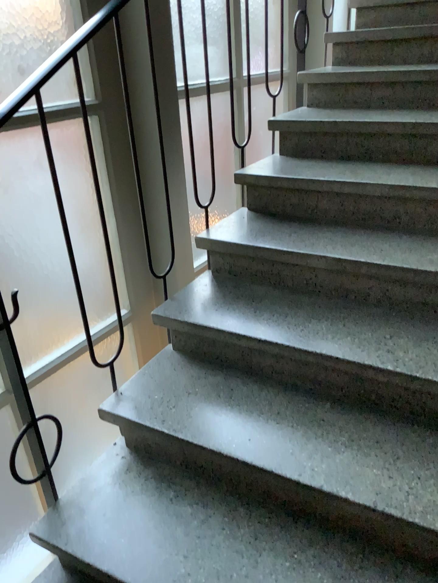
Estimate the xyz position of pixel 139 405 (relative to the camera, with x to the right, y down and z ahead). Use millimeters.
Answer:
(-231, 352, 1415)

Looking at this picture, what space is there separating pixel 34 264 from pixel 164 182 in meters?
0.53

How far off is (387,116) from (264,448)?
4.84 feet

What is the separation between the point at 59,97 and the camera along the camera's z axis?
1183 mm

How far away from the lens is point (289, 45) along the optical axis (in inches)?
91.4

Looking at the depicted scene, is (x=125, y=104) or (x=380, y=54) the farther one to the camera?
(x=380, y=54)

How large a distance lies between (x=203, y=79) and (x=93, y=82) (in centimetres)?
44

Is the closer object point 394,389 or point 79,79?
point 79,79

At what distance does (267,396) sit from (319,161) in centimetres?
109

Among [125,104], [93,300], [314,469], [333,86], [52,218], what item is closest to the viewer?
[314,469]

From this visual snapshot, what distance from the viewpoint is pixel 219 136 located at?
250cm

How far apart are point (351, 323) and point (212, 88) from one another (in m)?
1.27

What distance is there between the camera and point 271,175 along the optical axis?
1.90 m

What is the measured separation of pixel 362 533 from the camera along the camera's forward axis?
1.17 metres

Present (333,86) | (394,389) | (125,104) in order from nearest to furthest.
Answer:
(394,389)
(125,104)
(333,86)

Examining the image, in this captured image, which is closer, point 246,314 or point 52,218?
point 246,314

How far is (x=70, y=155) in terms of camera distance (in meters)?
1.75

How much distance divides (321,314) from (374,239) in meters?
0.35

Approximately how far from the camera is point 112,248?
6.49ft

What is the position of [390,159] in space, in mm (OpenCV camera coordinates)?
(679, -497, 1908)

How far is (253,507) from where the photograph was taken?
126cm

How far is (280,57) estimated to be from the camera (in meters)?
2.32

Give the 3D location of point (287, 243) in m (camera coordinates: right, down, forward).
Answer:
(0.24, -0.14, 1.66)
